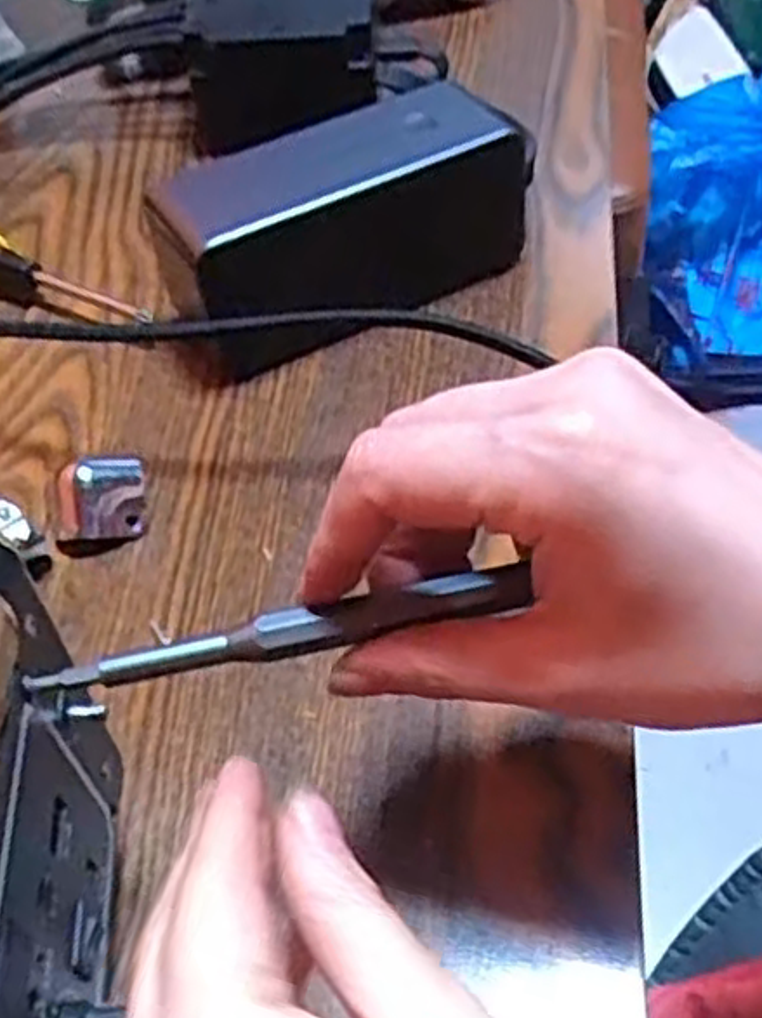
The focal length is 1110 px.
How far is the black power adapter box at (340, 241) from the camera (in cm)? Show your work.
Edge pixels: (167, 294), (530, 146)
True size ≈ 14.7 cm
Size in the image = sqrt((530 - 167)^2 + (294 - 146)^2) = 392 px
Depth = focal length * true size / size in the image = 1110 * 14.7 / 392 = 41.6 cm
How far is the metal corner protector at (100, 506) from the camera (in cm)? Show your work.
Edge pixels: (94, 456), (94, 554)
True size ≈ 3.1 cm
Size in the image = 554 - 456 = 98 px
Depth = focal length * true size / size in the image = 1110 * 3.1 / 98 = 35.1 cm
